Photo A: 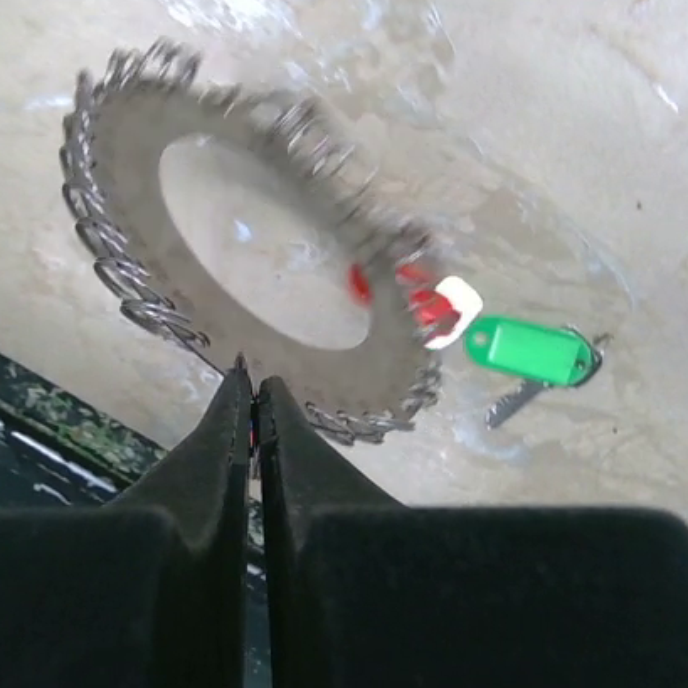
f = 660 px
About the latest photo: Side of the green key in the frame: right.
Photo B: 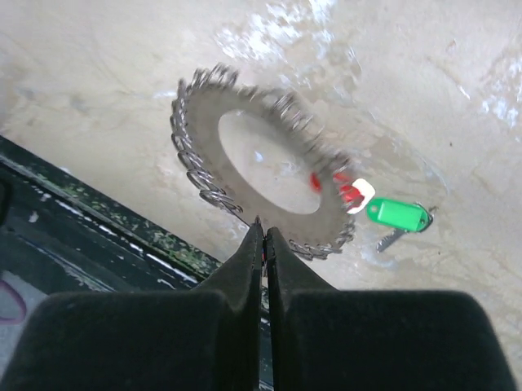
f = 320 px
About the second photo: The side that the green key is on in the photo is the right.
